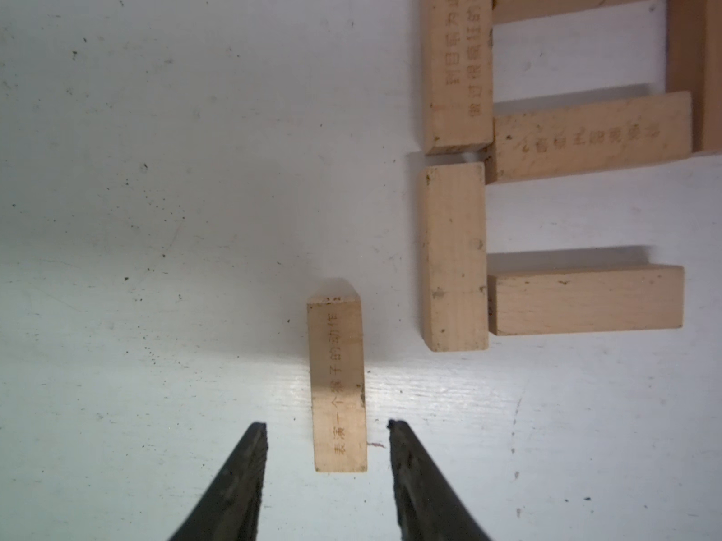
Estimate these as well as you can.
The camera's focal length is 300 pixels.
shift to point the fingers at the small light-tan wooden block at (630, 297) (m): 0.12 to the right, 0.02 up
